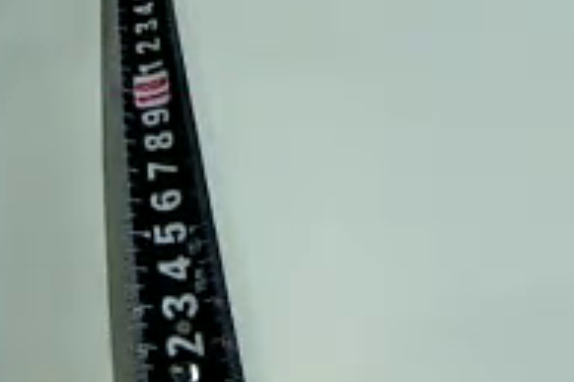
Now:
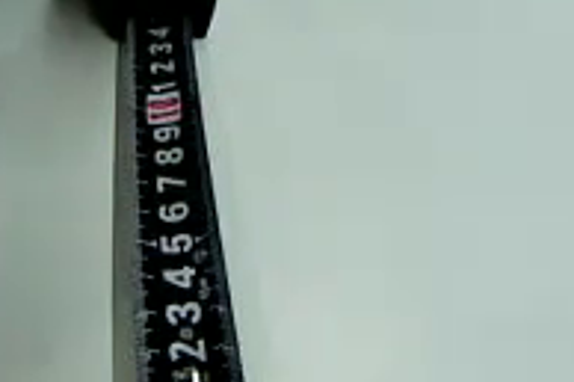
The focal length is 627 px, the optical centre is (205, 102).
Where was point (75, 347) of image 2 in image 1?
[68, 95]
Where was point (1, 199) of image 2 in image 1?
[8, 7]
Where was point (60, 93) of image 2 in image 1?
out of view
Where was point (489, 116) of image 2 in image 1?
out of view
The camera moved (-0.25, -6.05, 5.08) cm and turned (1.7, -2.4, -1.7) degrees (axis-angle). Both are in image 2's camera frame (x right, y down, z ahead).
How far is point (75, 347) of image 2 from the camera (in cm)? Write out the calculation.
In image 1: (68, 95)
Lens distortion: too large to triangulate
Estimated depth ≈ 15.0 cm
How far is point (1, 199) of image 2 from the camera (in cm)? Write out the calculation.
In image 1: (8, 7)
Lens distortion: too large to triangulate
Estimated depth ≈ 18.1 cm
